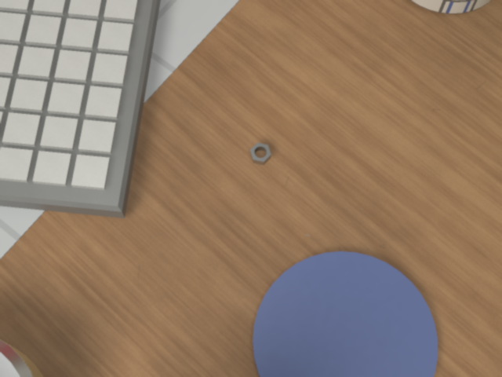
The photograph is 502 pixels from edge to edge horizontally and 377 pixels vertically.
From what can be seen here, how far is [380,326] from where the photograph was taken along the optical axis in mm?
374

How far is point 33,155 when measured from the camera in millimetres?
391

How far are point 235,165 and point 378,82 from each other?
0.090 m

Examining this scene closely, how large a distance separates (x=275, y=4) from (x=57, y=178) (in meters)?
0.156

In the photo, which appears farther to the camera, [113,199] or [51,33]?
[51,33]

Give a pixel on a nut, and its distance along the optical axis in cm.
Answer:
[260,148], 40.7 cm

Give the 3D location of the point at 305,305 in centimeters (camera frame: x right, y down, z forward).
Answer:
(2.6, 5.6, 37.8)

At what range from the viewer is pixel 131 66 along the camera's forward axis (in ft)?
1.344

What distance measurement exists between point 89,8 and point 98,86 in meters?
0.047

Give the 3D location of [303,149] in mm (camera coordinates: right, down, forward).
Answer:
(27, -20, 410)

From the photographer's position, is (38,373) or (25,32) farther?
(25,32)

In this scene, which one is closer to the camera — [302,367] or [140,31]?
[302,367]

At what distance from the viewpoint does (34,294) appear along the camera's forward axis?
15.06 inches

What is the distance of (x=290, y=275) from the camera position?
38.3cm

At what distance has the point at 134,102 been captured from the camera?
402 millimetres

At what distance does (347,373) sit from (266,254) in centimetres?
6.9

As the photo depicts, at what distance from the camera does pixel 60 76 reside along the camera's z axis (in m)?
0.404

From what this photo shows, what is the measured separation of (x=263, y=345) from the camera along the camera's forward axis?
371 millimetres
